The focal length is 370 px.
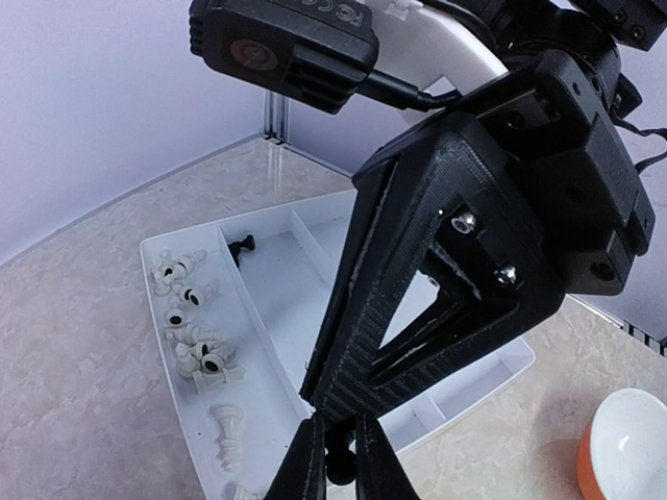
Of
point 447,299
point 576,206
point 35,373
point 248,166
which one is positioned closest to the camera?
point 576,206

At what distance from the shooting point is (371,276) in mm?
91

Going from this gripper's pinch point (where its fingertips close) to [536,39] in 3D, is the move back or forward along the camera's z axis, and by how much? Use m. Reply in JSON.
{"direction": "forward", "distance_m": 0.028}

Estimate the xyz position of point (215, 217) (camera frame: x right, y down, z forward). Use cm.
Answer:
(-14.0, -3.9, 41.6)

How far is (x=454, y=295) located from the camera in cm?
11.7

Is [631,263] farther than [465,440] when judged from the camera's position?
No

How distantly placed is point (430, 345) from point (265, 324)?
0.227 m

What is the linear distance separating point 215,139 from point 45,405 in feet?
1.512

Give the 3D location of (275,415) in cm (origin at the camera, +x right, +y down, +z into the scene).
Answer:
(-4.3, 12.0, 24.8)

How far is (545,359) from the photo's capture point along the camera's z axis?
30.4cm

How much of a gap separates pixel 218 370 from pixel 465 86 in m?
0.250

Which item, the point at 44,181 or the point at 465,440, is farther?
the point at 44,181

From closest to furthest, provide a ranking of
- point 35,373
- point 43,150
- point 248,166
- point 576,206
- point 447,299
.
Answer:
point 576,206 < point 447,299 < point 35,373 < point 43,150 < point 248,166

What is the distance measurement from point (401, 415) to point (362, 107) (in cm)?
42.9

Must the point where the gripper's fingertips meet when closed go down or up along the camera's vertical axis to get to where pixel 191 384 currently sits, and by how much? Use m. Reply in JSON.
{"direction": "down", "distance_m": 0.053}

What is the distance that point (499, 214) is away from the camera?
0.298 ft

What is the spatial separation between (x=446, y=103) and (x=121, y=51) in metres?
0.430

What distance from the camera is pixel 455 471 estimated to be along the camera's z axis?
0.226 m

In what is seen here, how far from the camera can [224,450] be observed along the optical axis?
0.717 feet

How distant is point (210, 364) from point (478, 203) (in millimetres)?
239

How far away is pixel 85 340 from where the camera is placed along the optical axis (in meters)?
0.271

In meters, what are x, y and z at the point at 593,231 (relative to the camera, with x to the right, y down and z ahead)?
(0.069, -0.005, 0.082)

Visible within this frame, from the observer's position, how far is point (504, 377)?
0.288 meters

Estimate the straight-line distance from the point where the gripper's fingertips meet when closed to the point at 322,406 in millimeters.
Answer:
10

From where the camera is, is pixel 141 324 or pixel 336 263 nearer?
pixel 141 324

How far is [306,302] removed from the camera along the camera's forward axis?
1.091 ft

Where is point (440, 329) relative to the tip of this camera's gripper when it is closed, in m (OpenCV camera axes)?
(0.031, -0.026, 0.014)
